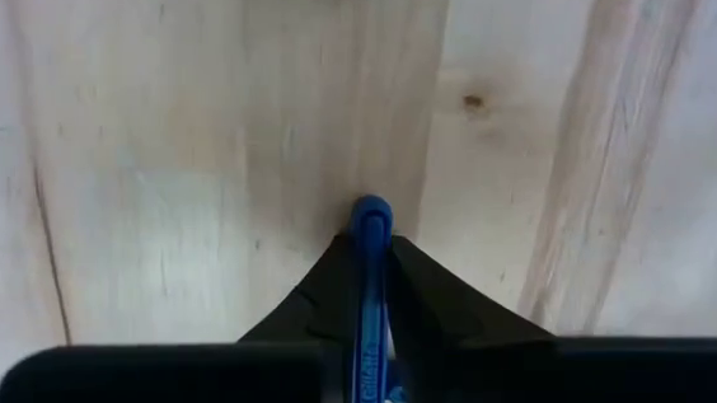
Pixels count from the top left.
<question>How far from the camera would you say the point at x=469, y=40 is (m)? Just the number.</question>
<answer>0.089</answer>
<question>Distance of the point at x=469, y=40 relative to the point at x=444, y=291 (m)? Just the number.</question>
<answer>0.053</answer>
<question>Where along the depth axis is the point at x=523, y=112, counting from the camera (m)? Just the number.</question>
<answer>0.097</answer>
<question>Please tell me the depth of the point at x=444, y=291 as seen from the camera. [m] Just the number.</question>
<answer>0.078</answer>
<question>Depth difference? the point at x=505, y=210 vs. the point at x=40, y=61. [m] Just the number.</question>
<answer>0.026</answer>
